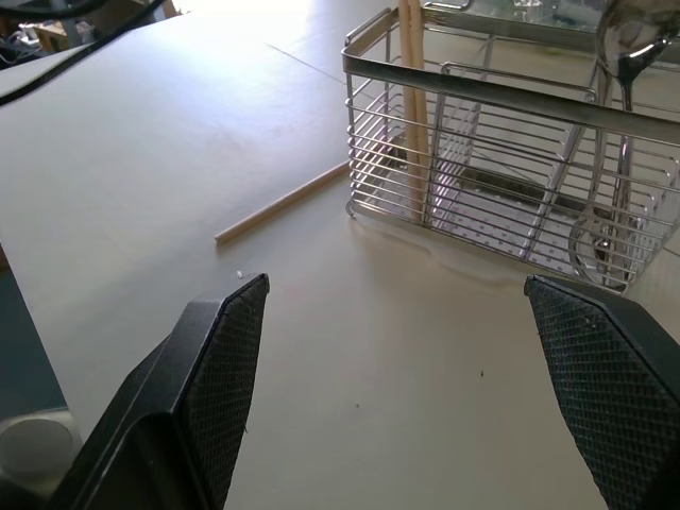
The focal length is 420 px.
Input: The spot at column 352, row 227 and the spot at column 627, row 401: which of them is farther from the lens?
a) the spot at column 352, row 227
b) the spot at column 627, row 401
Output: a)
Input: Camera-to-spot at column 578, row 389 range?
a) 0.038 m
b) 0.078 m
Output: b)
Input: Please tell me the depth of the spot at column 143, row 253 as seen from the camera.
a) 0.589 m
b) 0.340 m
Output: b)
Input: Estimate the distance that separates the spot at column 285, row 117 and the spot at column 143, row 253.
a) 0.226 m
b) 0.354 m
c) 0.145 m
d) 0.093 m
Output: a)
Input: How far would I have to move to get from the spot at column 352, row 227 to the spot at column 578, row 389 in a straight line?
a) 0.165 m
b) 0.271 m
Output: b)
Input: Now determine: the spot at column 66, row 323 or the spot at column 248, row 140, which is farther from the camera?
a) the spot at column 66, row 323
b) the spot at column 248, row 140
Output: b)
